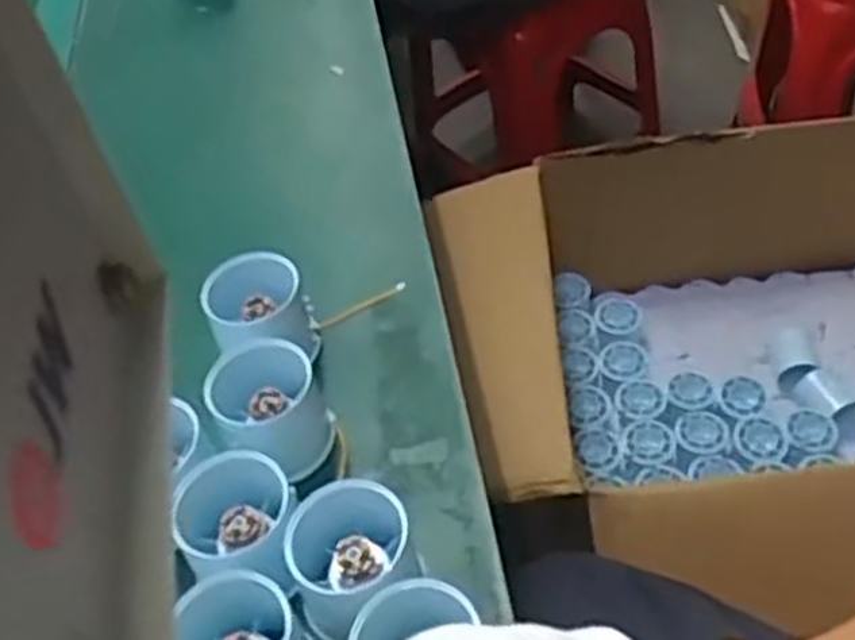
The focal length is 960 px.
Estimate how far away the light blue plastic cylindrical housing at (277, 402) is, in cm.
47.0
